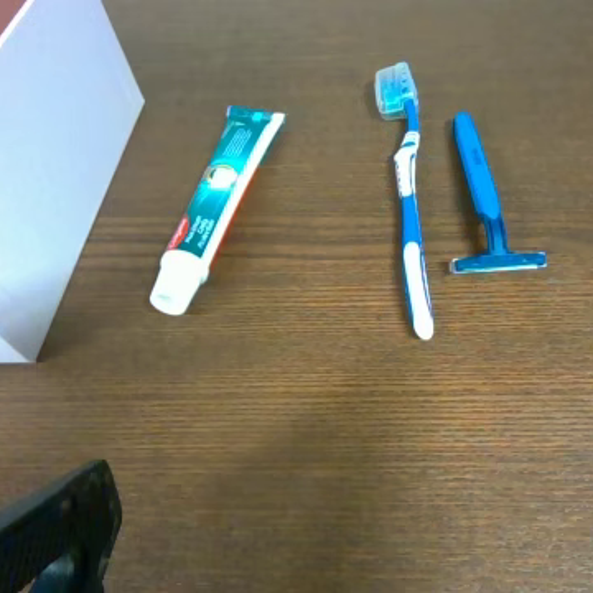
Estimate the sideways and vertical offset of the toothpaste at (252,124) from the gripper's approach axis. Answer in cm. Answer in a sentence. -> The sideways and vertical offset from the gripper's axis to the toothpaste at (252,124) is 7.2 centimetres left and 3.2 centimetres up.
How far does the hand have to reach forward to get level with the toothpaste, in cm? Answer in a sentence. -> In the gripper's forward direction, the gap from the tips to the toothpaste measures 25.1 centimetres.
